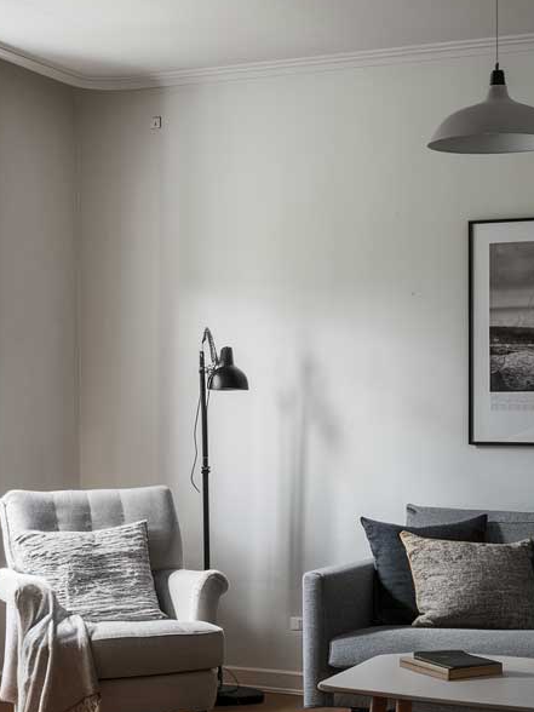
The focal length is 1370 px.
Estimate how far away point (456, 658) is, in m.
4.020
